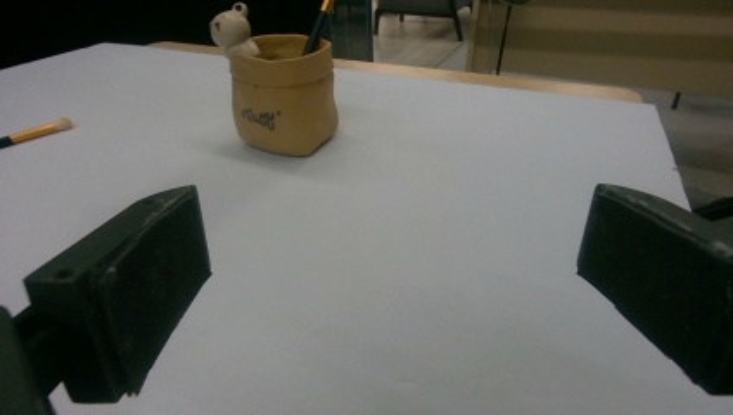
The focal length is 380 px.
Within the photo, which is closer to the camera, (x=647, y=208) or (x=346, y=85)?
(x=647, y=208)

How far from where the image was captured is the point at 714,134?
1.703m

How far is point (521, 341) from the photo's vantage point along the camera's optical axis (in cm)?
16.2

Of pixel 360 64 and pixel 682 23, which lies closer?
pixel 360 64

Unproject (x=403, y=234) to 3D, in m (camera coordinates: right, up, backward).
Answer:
(0.023, -0.015, -0.222)

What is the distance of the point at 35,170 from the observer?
30.3cm

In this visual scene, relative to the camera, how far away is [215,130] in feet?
1.144

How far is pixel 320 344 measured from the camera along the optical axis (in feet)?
0.545

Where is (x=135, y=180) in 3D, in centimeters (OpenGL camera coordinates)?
(-17.5, 2.1, -28.4)

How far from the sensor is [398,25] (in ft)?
12.001

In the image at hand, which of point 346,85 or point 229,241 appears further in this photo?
point 346,85

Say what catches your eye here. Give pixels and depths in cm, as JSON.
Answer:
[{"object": "loose brush", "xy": [40, 132], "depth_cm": 34.8}, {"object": "holder", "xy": [284, 95], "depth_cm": 26.9}]

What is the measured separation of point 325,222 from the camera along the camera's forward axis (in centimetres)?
23.4

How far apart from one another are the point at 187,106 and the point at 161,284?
15.01 inches

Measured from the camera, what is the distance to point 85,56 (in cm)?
57.6

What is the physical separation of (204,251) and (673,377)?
17.8cm

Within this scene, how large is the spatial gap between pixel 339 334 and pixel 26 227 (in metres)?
0.226

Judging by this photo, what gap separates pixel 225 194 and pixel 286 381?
0.152 metres
